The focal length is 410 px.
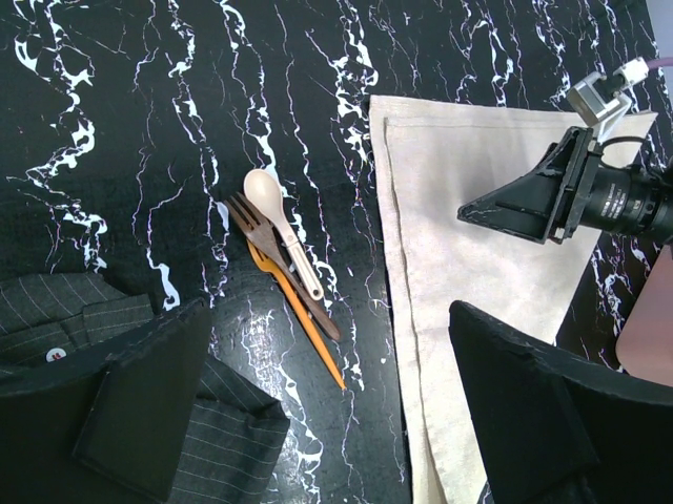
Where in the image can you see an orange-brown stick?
(315, 341)

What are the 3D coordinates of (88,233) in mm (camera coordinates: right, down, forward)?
(-199, -18, 325)

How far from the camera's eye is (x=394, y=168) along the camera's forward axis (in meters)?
0.443

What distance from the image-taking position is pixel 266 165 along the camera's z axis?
1.280ft

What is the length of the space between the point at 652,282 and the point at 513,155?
0.285m

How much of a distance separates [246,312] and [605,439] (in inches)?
12.85

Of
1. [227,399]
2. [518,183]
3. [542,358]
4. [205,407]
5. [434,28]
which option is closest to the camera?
[542,358]

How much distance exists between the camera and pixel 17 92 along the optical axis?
1.042 ft

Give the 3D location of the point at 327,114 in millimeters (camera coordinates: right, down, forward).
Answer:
(-11, -145, 422)

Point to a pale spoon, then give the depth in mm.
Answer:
[282, 227], 377 mm

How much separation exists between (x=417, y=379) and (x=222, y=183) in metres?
0.276

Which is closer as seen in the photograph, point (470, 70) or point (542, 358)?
point (542, 358)

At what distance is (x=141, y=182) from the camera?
0.345 m

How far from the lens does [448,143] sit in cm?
47.7

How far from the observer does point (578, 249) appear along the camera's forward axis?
545mm

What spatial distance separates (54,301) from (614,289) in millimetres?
648

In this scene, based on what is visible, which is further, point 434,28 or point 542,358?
point 434,28

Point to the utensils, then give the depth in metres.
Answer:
[284,263], 0.375 metres

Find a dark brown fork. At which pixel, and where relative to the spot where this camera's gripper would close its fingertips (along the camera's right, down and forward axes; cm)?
(252, 227), offset (-7.3, -4.4, 21.2)

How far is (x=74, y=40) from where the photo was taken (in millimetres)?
338

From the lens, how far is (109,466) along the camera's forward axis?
8.2 cm
